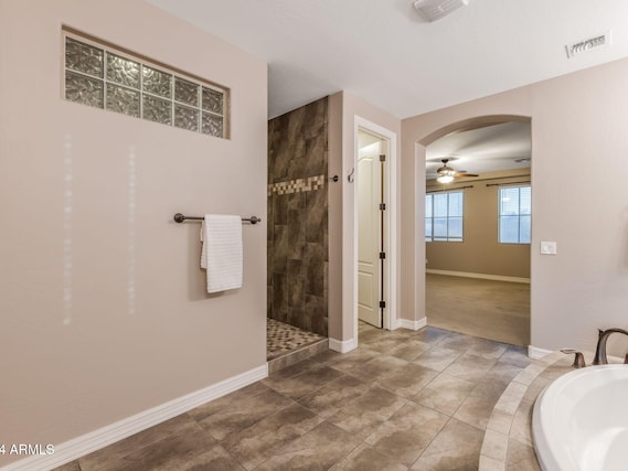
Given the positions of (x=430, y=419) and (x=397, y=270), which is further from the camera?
(x=397, y=270)

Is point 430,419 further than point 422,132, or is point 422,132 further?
point 422,132

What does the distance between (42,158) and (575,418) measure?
2.84 m

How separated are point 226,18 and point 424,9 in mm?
1284

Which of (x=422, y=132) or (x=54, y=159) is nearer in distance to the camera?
(x=54, y=159)

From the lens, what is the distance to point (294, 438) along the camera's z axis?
178cm

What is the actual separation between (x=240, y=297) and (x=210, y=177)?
3.07 feet

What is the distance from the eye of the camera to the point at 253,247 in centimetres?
250

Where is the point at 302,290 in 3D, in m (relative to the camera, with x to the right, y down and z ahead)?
(-0.12, 0.63, 3.48)

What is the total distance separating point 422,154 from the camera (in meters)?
3.83

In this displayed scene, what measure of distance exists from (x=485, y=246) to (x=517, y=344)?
4.96 meters

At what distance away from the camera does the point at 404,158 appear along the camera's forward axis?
3.80 m

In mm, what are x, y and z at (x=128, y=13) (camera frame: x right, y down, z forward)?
(-1097, -1320, 1853)

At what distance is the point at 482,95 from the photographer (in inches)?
121

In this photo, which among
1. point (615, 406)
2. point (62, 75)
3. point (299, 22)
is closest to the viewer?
point (615, 406)

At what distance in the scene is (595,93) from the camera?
2.49m

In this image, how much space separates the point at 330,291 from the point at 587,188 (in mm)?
2522

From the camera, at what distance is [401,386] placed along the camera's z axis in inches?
92.5

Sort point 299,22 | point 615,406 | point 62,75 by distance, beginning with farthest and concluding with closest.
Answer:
1. point 299,22
2. point 62,75
3. point 615,406

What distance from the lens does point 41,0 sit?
1.59 meters

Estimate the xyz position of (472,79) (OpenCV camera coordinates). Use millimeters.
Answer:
(1488, -1453, 2754)

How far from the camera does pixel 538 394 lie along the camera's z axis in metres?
1.35

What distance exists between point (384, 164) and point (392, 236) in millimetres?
894
